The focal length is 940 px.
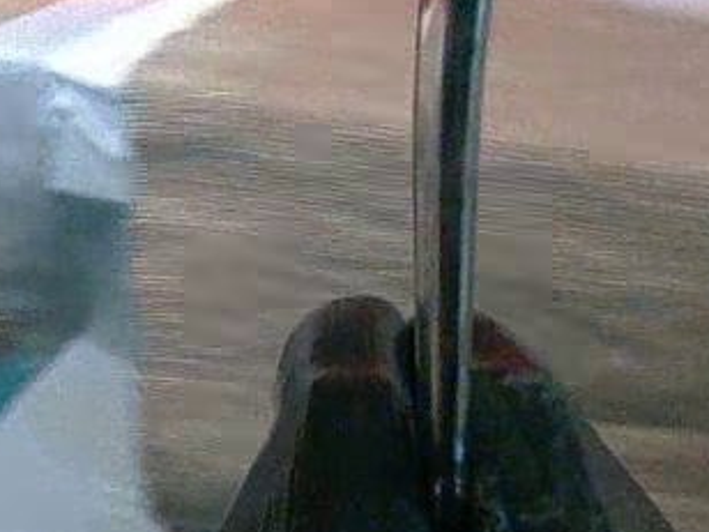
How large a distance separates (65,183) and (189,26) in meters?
0.07

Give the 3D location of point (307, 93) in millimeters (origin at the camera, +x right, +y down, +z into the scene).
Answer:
(-12, -43, 236)

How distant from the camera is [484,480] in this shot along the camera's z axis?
0.216 feet

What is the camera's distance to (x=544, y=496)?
0.210ft

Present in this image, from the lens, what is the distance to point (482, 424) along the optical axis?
0.228ft

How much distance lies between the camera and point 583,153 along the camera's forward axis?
219 millimetres

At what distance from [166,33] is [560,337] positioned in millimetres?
144

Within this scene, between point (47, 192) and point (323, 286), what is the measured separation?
0.08 metres

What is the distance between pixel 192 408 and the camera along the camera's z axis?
0.26 m

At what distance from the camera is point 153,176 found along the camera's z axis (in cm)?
24.0

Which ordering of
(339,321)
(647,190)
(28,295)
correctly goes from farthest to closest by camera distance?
(28,295)
(647,190)
(339,321)

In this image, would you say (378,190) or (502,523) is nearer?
(502,523)

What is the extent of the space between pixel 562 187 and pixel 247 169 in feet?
0.25

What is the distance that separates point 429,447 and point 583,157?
162mm

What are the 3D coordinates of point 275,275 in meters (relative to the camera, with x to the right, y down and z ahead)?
(-0.021, 0.002, 0.242)

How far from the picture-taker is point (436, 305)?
0.07 metres

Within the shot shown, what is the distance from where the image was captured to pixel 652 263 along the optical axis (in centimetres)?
21.9

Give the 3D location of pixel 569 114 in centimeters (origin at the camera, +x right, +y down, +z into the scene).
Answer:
(5.5, -3.9, 24.3)

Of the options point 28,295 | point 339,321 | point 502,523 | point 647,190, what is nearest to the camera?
point 502,523

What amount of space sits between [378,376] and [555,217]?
6.08 inches

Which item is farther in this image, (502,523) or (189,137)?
(189,137)

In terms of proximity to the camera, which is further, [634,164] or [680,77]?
[680,77]

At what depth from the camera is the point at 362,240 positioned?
23.3 cm
